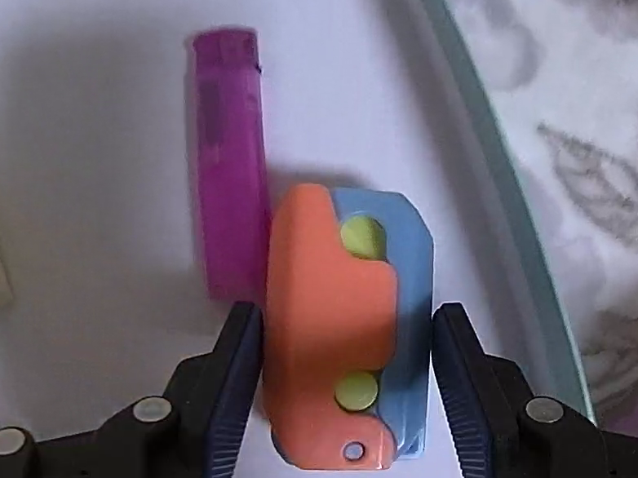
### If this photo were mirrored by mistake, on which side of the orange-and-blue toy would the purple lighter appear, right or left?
Right

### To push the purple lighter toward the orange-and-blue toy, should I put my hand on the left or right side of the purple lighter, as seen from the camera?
Left

